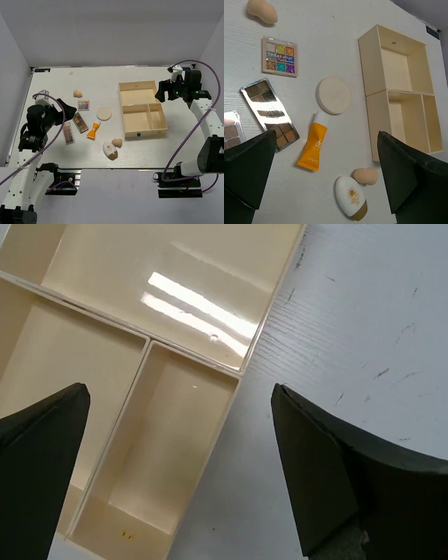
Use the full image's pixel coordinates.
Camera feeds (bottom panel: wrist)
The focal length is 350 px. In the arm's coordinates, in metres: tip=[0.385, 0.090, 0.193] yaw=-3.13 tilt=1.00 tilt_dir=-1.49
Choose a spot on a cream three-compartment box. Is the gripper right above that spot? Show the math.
Cream three-compartment box: at (70, 305)
Where the gripper would land: (209, 391)
Gap right in the image ~ -0.103 m
Gap up in the image ~ 0.067 m
Image right, in the arm's axes = (cos(yaw), sin(yaw)) = (cos(-3.13), sin(-3.13)) = (-1.000, -0.012)
Image up, in the arm's axes = (-sin(yaw), cos(yaw)) = (0.012, -1.000)
Move = gap right * image right + gap up * image up = -0.103 * (-1.000, -0.012) + 0.067 * (0.012, -1.000) = (0.104, -0.066) m
New position = tip + move = (0.385, 0.090) + (0.104, -0.066) = (0.489, 0.024) m
Length of the move = sqrt(0.104**2 + (-0.066)**2) = 0.123 m
Lined up (within 0.02 m)? 0.123 >= 0.02, so no
